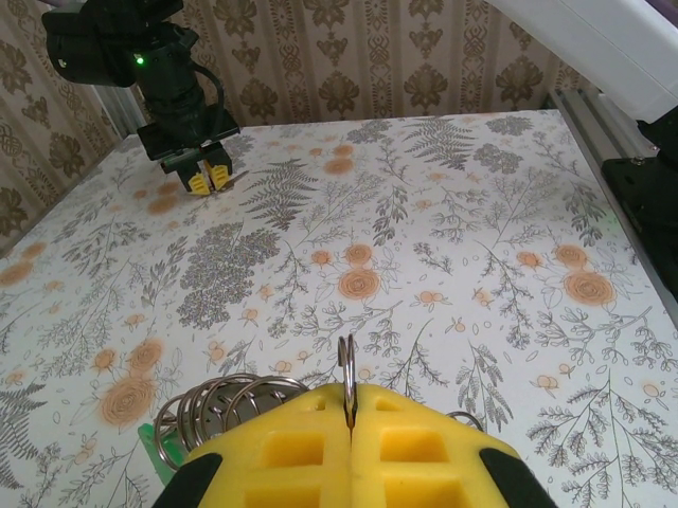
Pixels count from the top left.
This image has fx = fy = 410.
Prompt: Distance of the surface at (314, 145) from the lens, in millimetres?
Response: The surface at (314, 145) sits about 606 millimetres away.

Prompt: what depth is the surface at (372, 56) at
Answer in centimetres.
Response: About 63.2 centimetres.

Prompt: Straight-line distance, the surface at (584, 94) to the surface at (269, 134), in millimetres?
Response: It comes to 480 millimetres.

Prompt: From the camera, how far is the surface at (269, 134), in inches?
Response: 25.6 inches or so.

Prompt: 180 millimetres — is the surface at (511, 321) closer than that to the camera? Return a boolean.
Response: False

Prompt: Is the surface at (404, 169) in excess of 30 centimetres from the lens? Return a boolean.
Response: True

